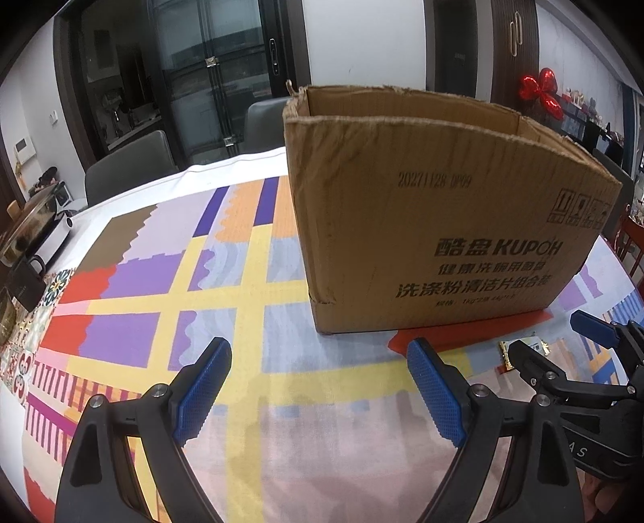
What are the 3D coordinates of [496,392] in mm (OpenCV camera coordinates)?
(134, 90, 135)

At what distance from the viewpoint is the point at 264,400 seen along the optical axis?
0.156 meters

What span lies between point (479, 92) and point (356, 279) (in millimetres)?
2841

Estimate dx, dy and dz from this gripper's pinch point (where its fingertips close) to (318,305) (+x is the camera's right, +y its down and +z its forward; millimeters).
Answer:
(0, -15, 23)

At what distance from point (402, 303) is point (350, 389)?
6.9cm

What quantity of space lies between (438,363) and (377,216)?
6.8 centimetres

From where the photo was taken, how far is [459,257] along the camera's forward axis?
0.118 m

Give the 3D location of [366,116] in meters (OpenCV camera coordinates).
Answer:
(0.043, -0.141, 0.186)

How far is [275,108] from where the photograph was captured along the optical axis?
1.575ft

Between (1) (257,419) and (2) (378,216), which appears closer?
(2) (378,216)

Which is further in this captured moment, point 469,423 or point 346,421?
point 346,421

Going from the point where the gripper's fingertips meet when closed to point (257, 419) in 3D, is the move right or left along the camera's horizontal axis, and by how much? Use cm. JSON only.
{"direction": "left", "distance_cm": 4.2}

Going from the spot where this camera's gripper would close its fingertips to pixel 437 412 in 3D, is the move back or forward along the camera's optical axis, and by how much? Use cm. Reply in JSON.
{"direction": "back", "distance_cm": 5.4}

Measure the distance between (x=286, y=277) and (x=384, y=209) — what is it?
0.149 metres

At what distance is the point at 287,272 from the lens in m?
0.236

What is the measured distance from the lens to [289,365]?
0.566 feet

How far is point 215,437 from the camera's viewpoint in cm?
13.6

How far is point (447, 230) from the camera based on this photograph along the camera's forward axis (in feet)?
0.344

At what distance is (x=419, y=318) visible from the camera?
0.166 meters

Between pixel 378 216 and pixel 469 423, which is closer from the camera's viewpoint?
pixel 469 423

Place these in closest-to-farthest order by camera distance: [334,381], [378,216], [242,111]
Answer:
[378,216] < [334,381] < [242,111]

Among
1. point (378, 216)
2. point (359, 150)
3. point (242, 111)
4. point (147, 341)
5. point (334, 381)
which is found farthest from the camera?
point (242, 111)

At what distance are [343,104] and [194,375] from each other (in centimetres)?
22.3

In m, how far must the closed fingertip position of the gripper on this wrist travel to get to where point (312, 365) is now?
0.052

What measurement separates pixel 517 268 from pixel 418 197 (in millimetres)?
98

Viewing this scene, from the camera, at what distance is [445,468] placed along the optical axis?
4.23 inches

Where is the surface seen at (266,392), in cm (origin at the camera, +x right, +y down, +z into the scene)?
(-3.8, 8.4, 16.0)
